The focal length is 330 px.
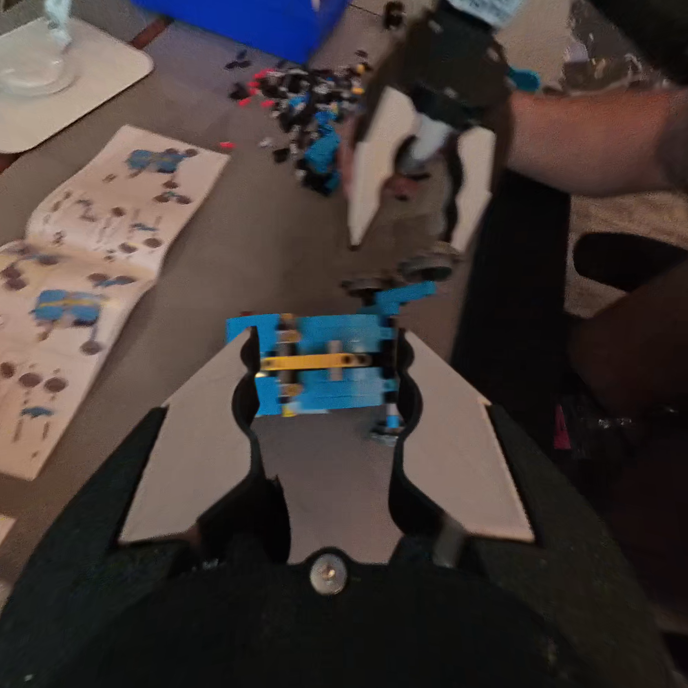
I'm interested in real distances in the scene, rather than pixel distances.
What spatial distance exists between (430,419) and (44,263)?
360mm

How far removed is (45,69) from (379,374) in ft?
1.76

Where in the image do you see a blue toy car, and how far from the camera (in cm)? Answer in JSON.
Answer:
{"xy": [323, 366], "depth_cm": 19.6}

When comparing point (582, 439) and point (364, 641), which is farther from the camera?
point (582, 439)

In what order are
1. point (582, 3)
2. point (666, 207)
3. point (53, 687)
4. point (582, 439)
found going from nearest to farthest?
point (53, 687)
point (582, 439)
point (582, 3)
point (666, 207)

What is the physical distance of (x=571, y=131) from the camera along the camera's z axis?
14.37 inches

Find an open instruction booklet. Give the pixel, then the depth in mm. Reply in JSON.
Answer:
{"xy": [81, 275], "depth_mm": 286}

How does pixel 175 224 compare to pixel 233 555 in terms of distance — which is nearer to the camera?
pixel 233 555

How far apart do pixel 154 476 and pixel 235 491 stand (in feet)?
0.06

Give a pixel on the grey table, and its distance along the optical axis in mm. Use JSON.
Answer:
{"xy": [246, 232], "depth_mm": 354}

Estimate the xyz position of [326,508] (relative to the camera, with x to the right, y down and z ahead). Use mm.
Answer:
(-14, 133, 253)

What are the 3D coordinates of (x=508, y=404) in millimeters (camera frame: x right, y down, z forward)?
(145, 56, 294)

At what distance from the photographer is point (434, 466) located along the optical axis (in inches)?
2.87

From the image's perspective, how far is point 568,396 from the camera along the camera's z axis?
1.129ft

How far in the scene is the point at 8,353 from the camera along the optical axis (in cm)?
25.7

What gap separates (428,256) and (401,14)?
591 mm

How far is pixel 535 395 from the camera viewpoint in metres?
0.30

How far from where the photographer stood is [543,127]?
361 millimetres

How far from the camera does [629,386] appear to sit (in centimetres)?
30.1

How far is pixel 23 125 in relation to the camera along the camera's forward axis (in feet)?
1.19
